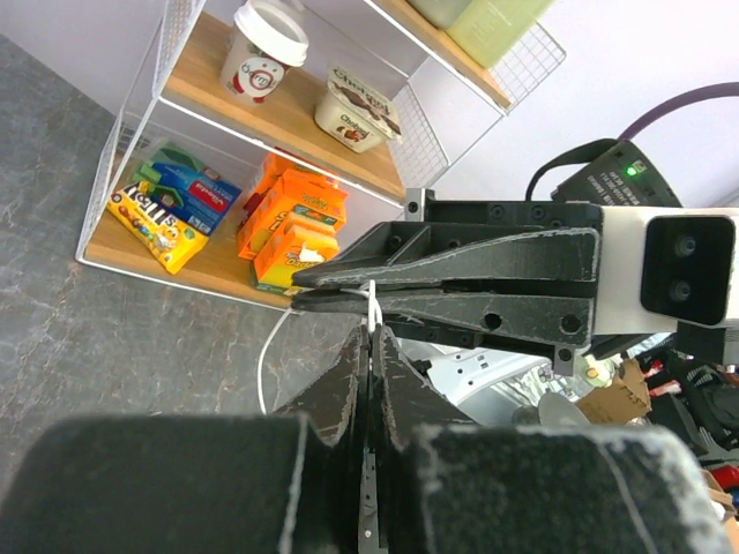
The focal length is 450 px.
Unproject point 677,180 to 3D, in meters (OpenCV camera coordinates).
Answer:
(0.503, -0.163, 0.750)

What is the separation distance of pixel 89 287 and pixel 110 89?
0.35 m

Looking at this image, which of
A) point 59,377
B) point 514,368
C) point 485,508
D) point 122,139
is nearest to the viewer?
point 485,508

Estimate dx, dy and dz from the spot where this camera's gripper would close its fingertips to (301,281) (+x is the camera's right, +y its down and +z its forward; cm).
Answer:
(-2.6, -1.8, 2.0)

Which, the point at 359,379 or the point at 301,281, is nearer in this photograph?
the point at 359,379

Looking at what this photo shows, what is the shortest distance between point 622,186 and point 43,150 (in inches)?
25.53

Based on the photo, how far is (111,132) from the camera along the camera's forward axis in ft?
1.98

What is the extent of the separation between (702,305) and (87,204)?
2.072 ft

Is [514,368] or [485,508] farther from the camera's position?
[514,368]

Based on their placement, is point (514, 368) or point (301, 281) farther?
point (514, 368)

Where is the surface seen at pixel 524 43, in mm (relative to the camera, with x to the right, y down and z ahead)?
(163, -258, 493)

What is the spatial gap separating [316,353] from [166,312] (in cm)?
21.9

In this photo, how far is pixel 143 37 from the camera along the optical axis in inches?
25.01

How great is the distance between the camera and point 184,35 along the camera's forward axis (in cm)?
35.1

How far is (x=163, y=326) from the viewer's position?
21.04 inches

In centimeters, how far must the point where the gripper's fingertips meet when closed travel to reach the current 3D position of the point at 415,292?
3.8

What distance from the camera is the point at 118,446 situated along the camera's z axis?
32 millimetres

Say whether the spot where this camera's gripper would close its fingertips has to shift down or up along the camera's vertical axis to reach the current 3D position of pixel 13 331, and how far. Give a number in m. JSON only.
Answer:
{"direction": "down", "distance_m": 0.032}

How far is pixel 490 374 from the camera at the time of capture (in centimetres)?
53.7

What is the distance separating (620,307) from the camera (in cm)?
18.9

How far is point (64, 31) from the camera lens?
0.65m

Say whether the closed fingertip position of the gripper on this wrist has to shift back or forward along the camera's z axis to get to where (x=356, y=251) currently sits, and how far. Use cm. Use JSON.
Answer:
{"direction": "forward", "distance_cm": 5.3}

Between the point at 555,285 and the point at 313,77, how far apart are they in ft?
1.67

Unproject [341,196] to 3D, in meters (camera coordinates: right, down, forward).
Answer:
(-0.052, -0.118, 0.659)

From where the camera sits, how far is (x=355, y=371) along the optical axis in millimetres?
104

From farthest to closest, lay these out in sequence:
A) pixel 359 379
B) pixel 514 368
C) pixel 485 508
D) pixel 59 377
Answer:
pixel 514 368, pixel 59 377, pixel 359 379, pixel 485 508

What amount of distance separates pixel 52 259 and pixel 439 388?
1.509 ft
